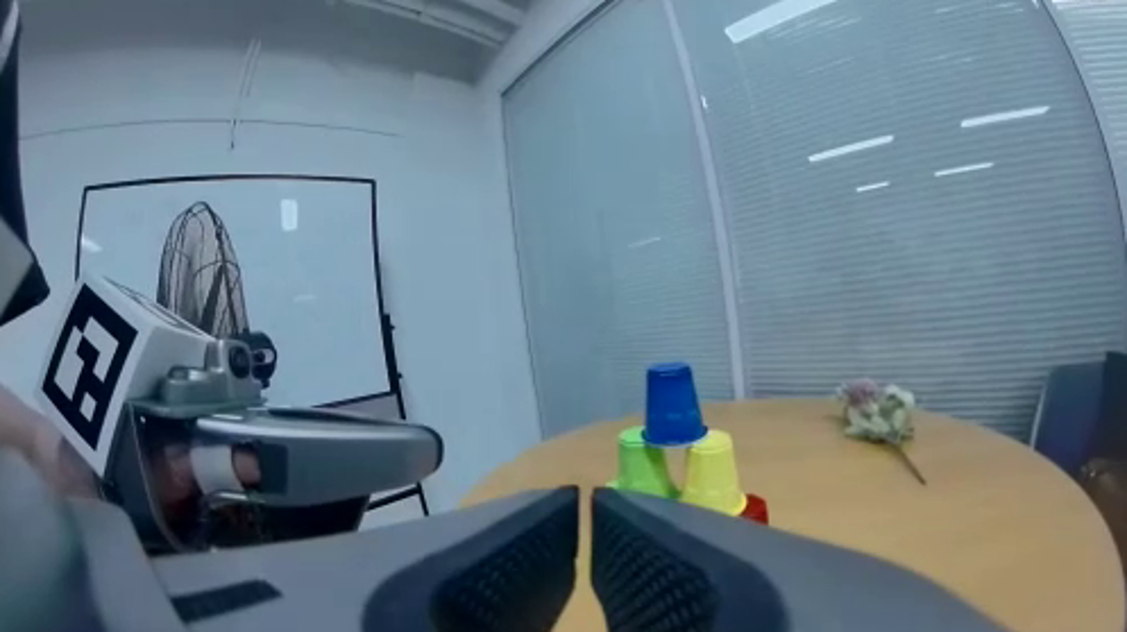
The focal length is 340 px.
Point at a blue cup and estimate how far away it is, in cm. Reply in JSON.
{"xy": [672, 406], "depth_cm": 33.6}
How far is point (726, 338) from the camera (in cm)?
102.5
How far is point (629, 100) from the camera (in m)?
1.197
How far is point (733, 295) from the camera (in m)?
0.992
